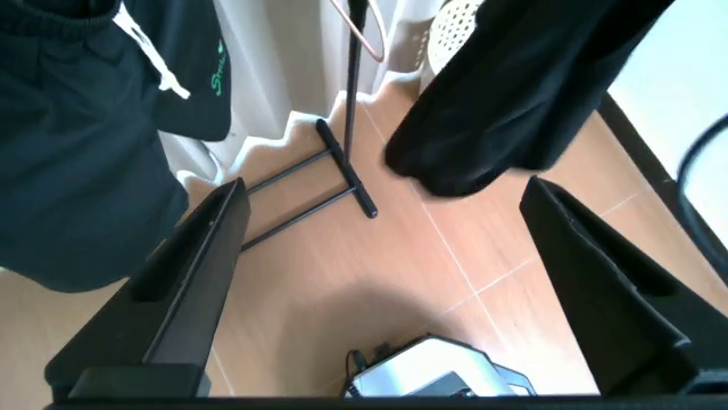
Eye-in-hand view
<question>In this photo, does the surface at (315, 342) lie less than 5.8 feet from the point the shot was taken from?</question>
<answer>Yes.</answer>
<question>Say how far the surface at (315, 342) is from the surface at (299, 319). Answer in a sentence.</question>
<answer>The estimated distance from the surface at (299, 319) to the surface at (315, 342) is 0.3 feet.</answer>
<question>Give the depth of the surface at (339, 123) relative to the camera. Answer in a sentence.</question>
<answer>From the viewpoint of this photo, the surface at (339, 123) is 4.6 feet away.</answer>
